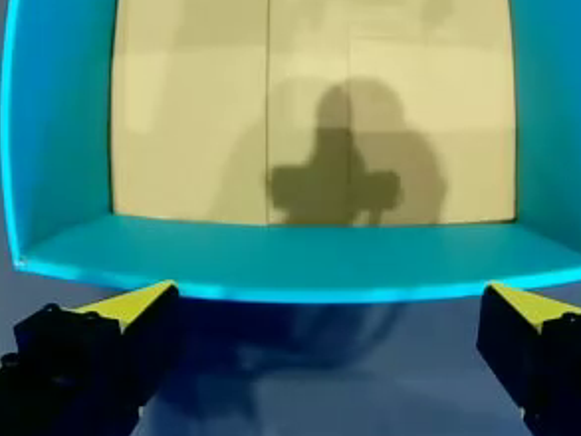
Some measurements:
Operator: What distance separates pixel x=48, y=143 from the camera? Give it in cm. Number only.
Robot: 26.2
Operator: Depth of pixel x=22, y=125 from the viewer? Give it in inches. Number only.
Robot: 9.1
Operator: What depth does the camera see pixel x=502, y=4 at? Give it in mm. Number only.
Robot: 293
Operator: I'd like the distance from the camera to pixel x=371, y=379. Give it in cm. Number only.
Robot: 37.8
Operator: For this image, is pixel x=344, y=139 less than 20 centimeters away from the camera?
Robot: no
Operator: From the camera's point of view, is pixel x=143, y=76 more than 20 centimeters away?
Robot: yes
